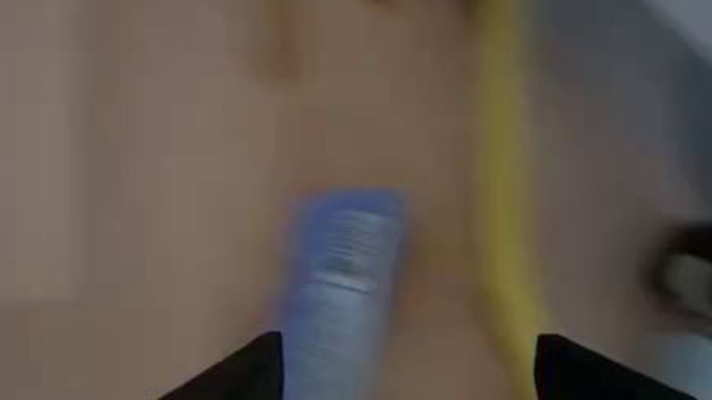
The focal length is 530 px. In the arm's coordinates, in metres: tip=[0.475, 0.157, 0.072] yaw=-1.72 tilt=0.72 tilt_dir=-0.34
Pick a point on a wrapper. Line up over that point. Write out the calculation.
Wrapper: at (326, 337)
Spot straight below the gripper: (354, 393)
Error right in the image ≈ -0.011 m
Error up in the image ≈ 0.017 m
Image right, in the arm's axes = (cos(yaw), sin(yaw)) = (cos(-1.72), sin(-1.72)) = (-0.149, -0.989)
Image up, in the arm's axes = (-sin(yaw), cos(yaw)) = (0.989, -0.149)
Move = error right × image right + error up × image up = -0.011 × (-0.149, -0.989) + 0.017 × (0.989, -0.149) = (0.018, 0.008) m
New position = tip + move = (0.475, 0.157) + (0.018, 0.008) = (0.493, 0.165) m
Length of the move = √(0.018² + 0.008²) = 0.01970 m
Lined up before moving (within 0.02 m)? 0.01970 < 0.02, so yes
